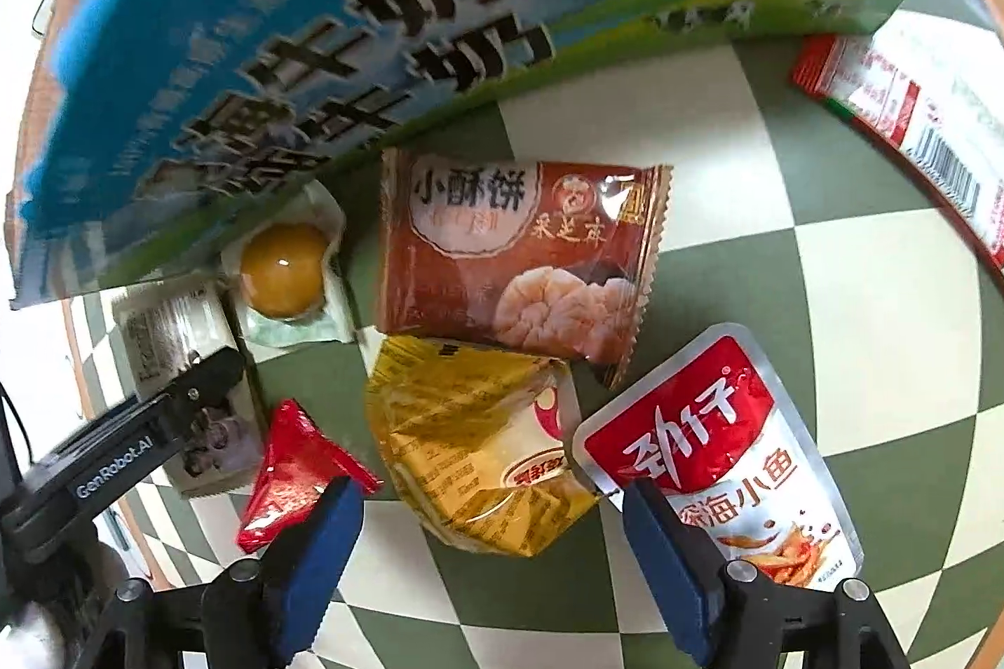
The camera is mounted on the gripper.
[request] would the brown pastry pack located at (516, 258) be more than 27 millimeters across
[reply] Yes.
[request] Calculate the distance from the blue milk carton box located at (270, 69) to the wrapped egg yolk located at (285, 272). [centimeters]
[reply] 9.5 centimeters.
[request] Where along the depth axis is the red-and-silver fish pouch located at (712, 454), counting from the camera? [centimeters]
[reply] 12.5 centimeters.
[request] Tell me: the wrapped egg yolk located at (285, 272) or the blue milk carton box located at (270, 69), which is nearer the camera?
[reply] The blue milk carton box.
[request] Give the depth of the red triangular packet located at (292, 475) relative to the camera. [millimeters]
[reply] 179 millimeters.
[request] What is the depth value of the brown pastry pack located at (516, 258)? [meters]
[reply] 0.132 meters.
